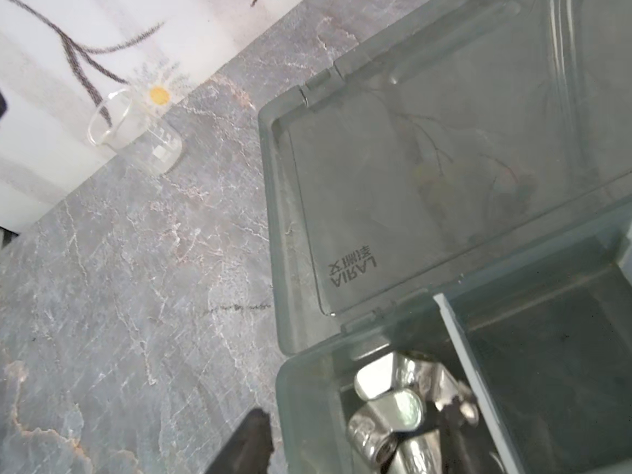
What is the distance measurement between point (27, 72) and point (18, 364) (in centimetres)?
24.8

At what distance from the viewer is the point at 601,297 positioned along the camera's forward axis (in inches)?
5.78

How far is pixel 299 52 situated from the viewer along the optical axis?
0.327 m

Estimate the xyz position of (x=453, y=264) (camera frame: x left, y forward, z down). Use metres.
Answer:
(-0.071, 0.185, 0.013)

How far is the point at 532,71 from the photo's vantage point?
0.673 ft

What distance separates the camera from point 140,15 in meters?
0.358

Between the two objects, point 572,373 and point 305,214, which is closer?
point 572,373

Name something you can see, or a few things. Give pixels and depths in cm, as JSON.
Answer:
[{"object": "open organizer lid", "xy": [464, 148], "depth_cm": 20.7}]

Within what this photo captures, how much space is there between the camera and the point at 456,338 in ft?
0.402

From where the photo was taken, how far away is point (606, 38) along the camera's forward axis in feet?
0.623

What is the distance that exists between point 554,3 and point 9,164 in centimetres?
52.1

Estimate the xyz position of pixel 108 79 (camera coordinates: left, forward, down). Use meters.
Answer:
(0.209, 0.388, -0.151)

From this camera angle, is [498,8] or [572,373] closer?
[572,373]

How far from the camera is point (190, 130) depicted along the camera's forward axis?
36.1 centimetres

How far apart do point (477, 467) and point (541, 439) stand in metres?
0.094

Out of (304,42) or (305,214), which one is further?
(304,42)

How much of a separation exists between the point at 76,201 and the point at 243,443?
1.320 feet

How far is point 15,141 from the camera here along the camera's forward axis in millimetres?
405
